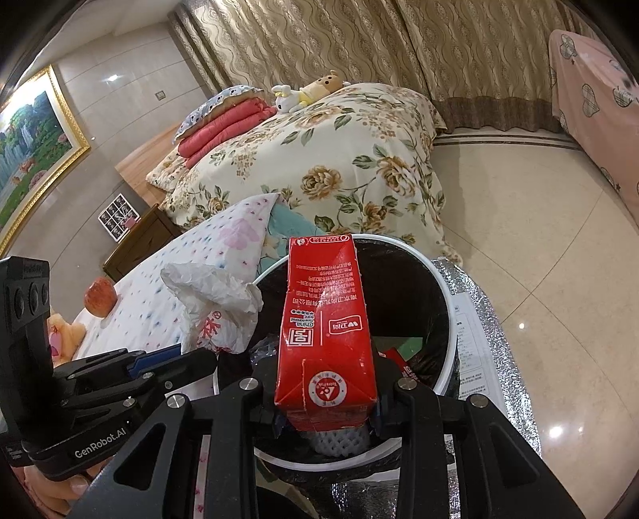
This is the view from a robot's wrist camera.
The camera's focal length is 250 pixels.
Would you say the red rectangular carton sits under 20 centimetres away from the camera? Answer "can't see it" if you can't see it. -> yes
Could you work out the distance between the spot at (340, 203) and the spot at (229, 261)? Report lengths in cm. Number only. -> 59.0
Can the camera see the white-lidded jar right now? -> no
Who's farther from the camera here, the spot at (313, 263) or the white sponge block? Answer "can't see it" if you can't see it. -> can't see it
